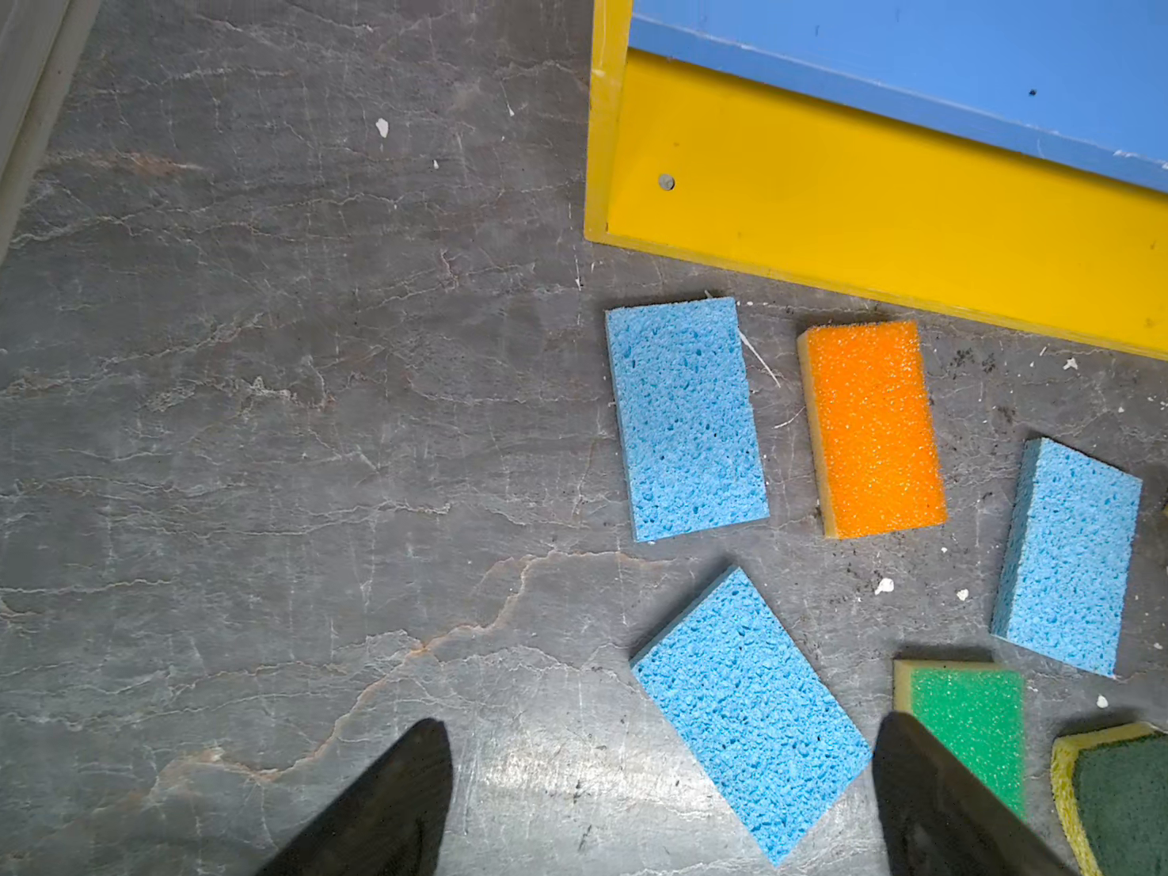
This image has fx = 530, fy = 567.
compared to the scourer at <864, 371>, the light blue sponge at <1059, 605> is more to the right in this shot.
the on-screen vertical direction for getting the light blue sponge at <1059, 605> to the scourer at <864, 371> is up
